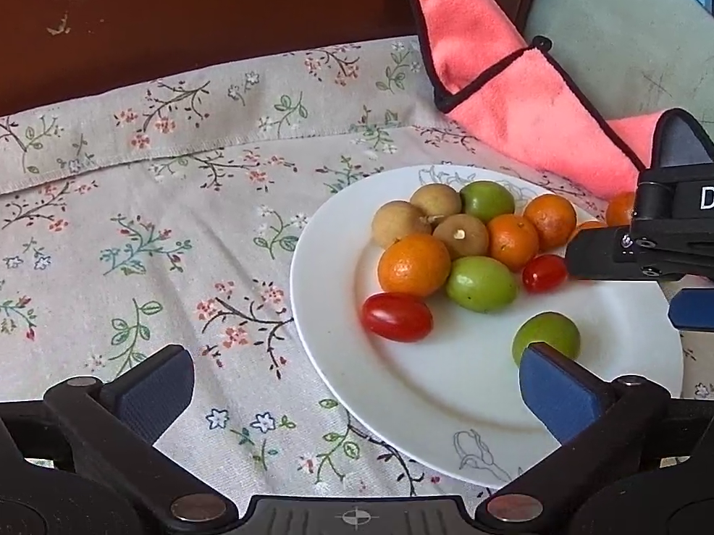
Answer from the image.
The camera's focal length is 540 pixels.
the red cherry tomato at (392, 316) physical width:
0.020 m
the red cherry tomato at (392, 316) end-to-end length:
0.032 m
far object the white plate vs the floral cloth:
The floral cloth
